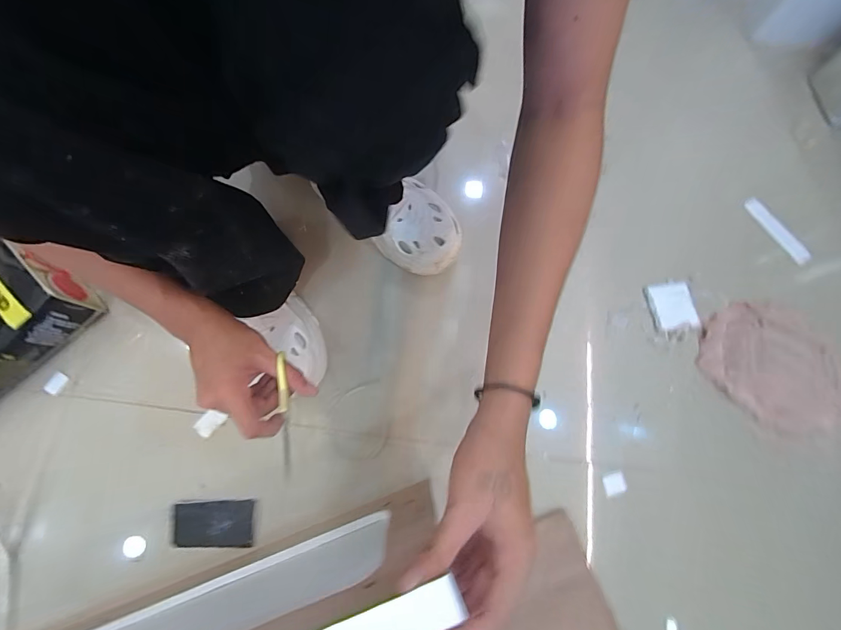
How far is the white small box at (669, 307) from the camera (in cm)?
50.7
